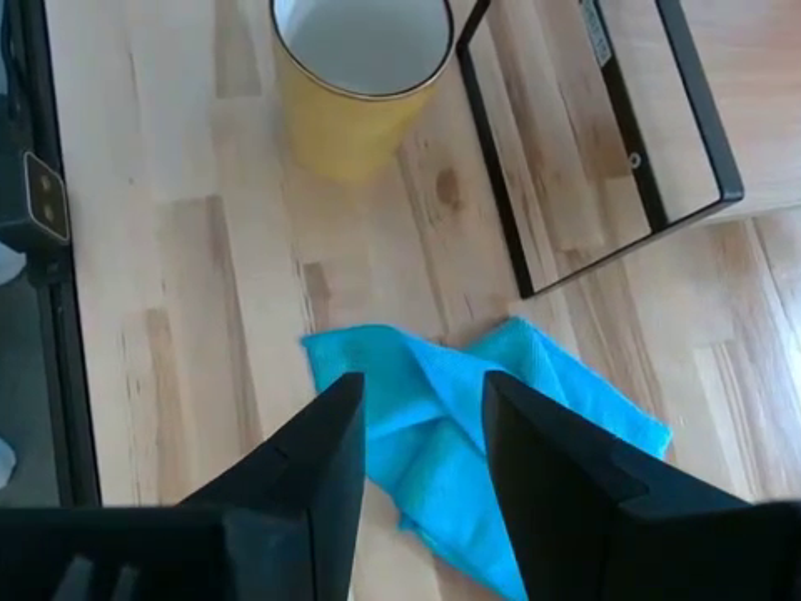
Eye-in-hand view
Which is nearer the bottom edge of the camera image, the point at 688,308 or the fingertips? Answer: the fingertips
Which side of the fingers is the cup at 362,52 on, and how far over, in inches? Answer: 0.8 inches left
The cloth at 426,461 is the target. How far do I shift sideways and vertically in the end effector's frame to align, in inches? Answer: 0.7 inches right; 6.1 inches down
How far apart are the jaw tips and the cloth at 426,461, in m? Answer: about 0.240 metres
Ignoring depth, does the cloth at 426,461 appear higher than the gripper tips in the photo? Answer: no
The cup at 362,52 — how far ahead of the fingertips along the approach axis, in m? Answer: about 0.228 metres
